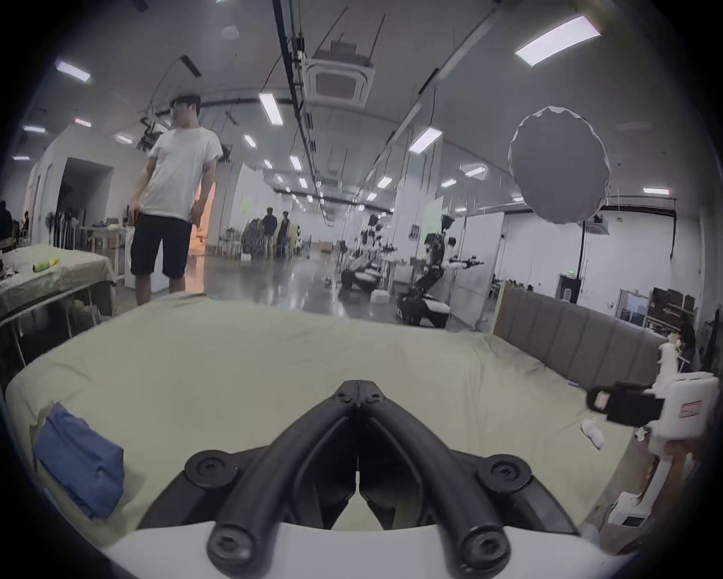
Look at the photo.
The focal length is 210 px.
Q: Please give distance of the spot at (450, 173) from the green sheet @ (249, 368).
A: around 29.5 feet
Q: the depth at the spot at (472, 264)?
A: around 8.6 feet
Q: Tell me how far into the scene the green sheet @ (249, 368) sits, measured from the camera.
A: around 1.7 feet
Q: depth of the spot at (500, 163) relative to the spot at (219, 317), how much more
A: around 16.6 feet
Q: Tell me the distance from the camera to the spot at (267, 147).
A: around 20.2 feet
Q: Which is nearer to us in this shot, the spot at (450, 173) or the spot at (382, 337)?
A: the spot at (382, 337)
